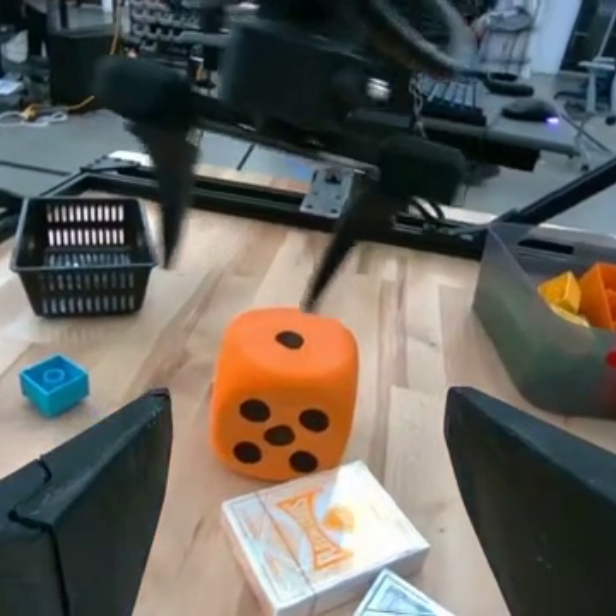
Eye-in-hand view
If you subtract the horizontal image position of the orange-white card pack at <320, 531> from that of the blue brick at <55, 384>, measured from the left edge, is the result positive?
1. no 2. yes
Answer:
1
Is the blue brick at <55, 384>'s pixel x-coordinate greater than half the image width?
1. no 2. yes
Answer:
1
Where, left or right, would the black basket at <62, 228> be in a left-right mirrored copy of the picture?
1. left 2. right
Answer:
2
